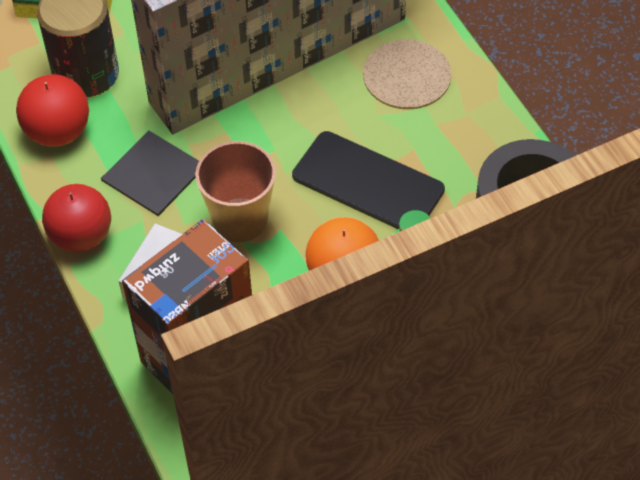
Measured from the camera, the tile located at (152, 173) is 1.61 m away.
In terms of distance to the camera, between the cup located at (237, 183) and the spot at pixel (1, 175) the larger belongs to the spot at pixel (1, 175).
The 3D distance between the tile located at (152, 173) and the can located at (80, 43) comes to 0.15 m.
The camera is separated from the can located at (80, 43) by 1.59 m.
